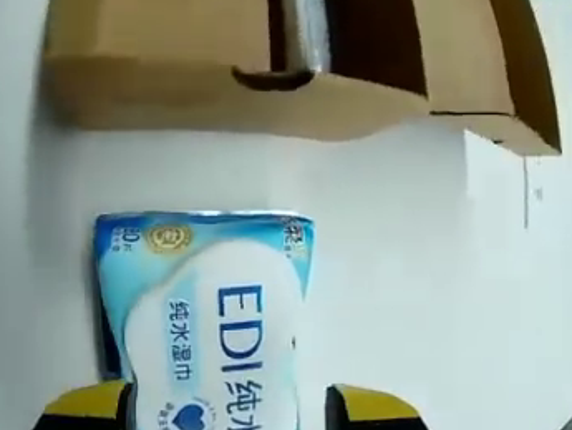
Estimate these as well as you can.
From this vantage point, how far off is the table at (456, 258)? Give it in centimeters.
28.4 cm
What is the depth value of the spot at pixel (277, 346)? Give it in centimeters.
14.0 cm
Based on this photo, what's the distance between the table at (456, 258) and the spot at pixel (140, 372)? Give it in centimeters.
26.7 cm
Tell me which of the spot at pixel (312, 405) and the spot at pixel (219, 256) is more distant from the lens.
the spot at pixel (312, 405)
Does the spot at pixel (55, 216) appear deeper in the image than the spot at pixel (148, 344)? Write 1 for yes and 0 for no.
1
the depth at the spot at pixel (140, 372)? Give it in centimeters.
12.1 cm
what is distance of the spot at pixel (22, 15) to the camera
Give it in centimeters.
14.7 cm
